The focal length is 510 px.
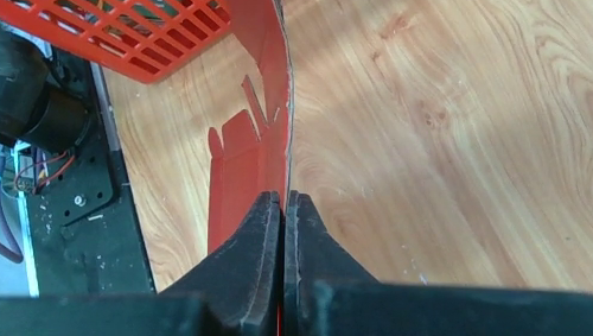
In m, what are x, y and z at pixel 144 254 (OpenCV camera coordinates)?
(-0.137, 0.077, 0.456)

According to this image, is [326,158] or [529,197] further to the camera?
[326,158]

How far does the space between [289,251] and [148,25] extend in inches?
14.37

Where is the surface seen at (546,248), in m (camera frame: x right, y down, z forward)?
(0.169, 0.054, 0.351)

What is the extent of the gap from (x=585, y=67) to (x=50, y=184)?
1.591ft

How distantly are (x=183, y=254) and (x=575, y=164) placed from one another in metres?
0.31

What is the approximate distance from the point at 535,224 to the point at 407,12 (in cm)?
20.0

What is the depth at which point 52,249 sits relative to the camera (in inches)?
19.11

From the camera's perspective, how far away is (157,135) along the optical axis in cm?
48.7

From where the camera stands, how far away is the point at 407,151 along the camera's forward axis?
15.77 inches

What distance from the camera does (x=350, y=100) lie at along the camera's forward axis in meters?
0.43

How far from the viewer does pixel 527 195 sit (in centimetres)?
36.3

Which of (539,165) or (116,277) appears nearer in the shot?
(539,165)

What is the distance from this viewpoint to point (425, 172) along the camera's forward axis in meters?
0.39

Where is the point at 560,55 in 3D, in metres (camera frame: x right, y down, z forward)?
(0.197, -0.084, 0.381)

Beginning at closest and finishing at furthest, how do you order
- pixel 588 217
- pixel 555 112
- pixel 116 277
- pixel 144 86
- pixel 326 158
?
pixel 588 217, pixel 555 112, pixel 326 158, pixel 116 277, pixel 144 86

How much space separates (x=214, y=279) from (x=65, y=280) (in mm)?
443

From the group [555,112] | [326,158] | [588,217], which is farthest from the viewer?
[326,158]

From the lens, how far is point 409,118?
16.02 inches

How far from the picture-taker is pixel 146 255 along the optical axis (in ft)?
1.50

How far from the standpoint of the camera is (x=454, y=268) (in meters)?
0.37

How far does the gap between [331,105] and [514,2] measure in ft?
0.54
